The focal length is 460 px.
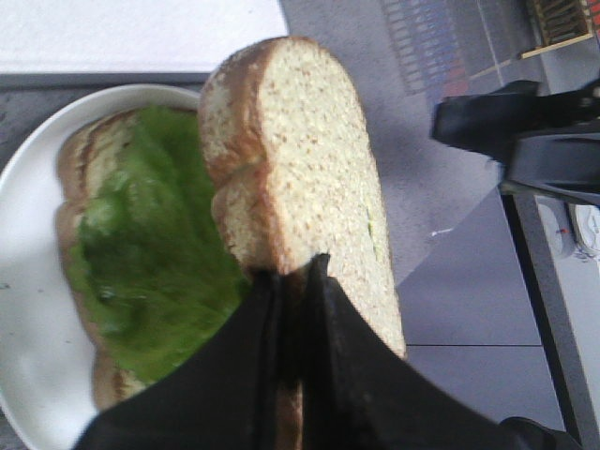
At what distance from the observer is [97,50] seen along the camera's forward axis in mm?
214

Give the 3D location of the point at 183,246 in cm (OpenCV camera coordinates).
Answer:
(-4.9, 1.7, 19.1)

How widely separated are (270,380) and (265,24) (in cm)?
28.5

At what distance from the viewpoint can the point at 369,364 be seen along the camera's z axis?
78mm

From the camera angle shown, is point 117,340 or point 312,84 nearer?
point 312,84

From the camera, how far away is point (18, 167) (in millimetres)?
167

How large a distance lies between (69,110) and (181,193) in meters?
0.054

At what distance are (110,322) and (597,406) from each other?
1129 mm

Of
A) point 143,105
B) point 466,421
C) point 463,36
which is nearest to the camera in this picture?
point 466,421

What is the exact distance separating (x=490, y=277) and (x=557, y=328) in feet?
0.518

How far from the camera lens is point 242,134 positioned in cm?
11.6

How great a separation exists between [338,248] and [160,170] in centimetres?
9.8

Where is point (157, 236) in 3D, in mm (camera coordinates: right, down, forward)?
(-59, 13, 189)

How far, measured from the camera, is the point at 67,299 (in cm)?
18.3

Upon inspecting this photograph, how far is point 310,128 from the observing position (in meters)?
0.136

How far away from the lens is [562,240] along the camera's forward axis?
3.532 feet

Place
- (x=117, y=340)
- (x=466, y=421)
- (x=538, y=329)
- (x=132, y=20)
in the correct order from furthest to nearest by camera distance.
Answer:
(x=538, y=329) → (x=132, y=20) → (x=117, y=340) → (x=466, y=421)

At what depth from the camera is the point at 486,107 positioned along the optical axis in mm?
268

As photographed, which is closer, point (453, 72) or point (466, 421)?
point (466, 421)

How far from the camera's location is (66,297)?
18.3 cm

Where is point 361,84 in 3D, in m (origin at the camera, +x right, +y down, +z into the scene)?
(0.056, -0.111, 0.427)

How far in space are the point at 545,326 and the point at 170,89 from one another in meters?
0.986
